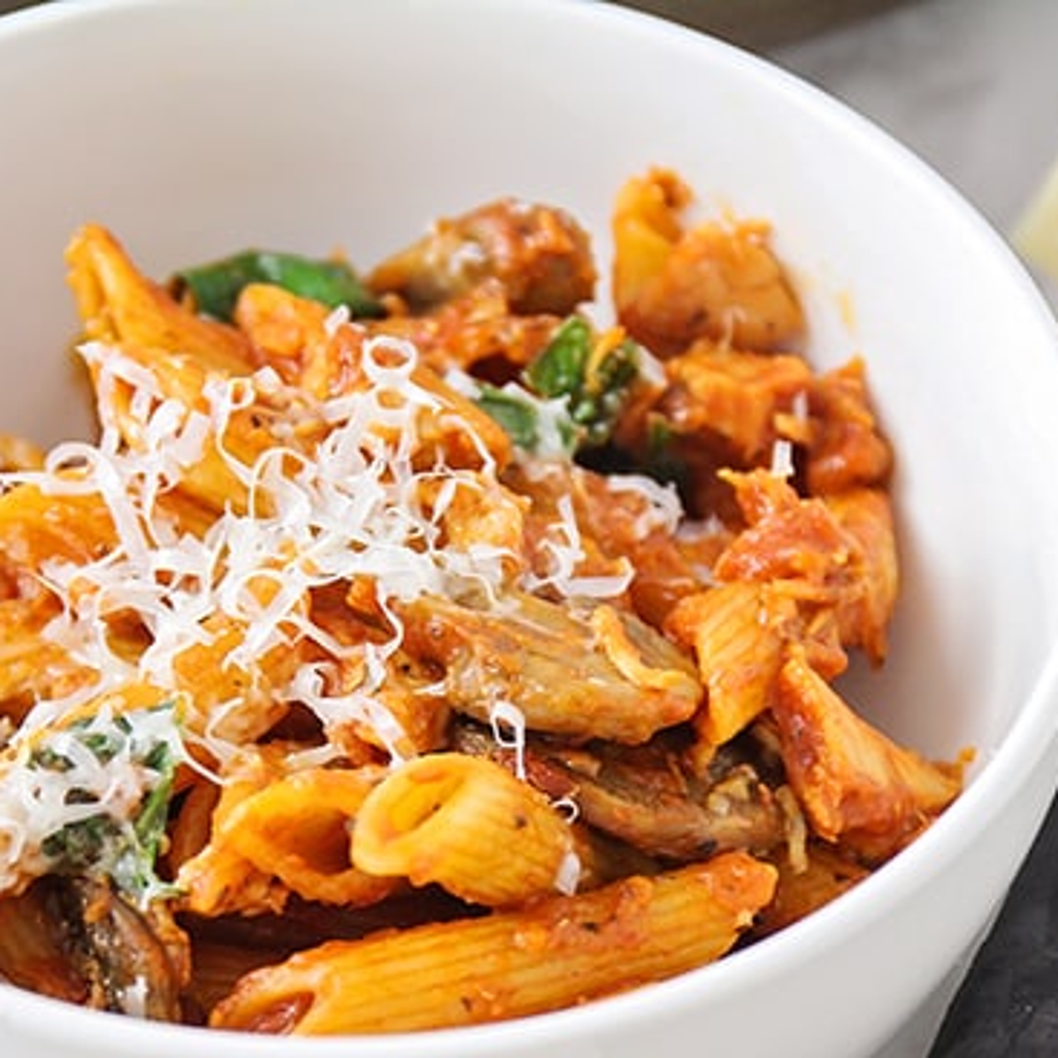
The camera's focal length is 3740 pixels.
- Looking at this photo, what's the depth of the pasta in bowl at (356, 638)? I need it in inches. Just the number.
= 13.5
